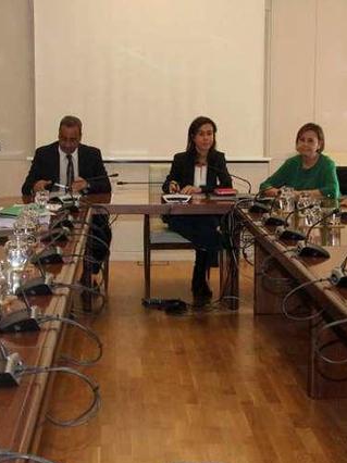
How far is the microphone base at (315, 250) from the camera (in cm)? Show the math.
Edges: (297, 249), (330, 255)
Real size ≈ 13.4 cm
Size in the image = sqrt((330 - 297)^2 + (255 - 249)^2) = 34 px
Focal length ≈ 1010 px
Distance = focal length * real size / size in the image = 1010 * 13.4 / 34 = 398.1 cm
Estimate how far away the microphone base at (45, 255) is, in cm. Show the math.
Edges: (31, 257), (62, 255)
Real size ≈ 12.0 cm
Size in the image = sqrt((62 - 31)^2 + (257 - 255)^2) = 31 px
Distance = focal length * real size / size in the image = 1010 * 12.0 / 31 = 391.0 cm
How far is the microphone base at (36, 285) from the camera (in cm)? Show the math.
Edges: (16, 290), (53, 289)
Real size ≈ 11.4 cm
Size in the image = sqrt((53 - 16)^2 + (290 - 289)^2) = 37 px
Distance = focal length * real size / size in the image = 1010 * 11.4 / 37 = 311.2 cm
